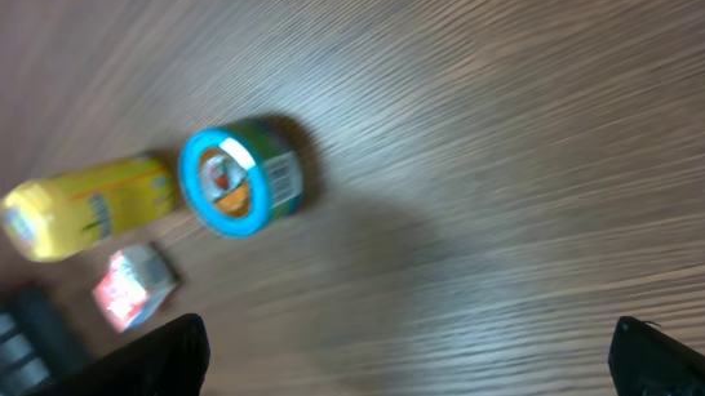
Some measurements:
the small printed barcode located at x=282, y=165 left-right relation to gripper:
left
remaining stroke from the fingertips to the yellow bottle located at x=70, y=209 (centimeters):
17
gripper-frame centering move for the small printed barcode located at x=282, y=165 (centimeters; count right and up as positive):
-8, -3
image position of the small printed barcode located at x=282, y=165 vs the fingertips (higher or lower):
higher
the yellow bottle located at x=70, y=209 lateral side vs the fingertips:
left
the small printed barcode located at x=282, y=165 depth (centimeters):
26
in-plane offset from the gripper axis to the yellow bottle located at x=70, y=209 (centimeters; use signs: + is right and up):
-22, -6
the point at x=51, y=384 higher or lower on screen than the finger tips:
lower
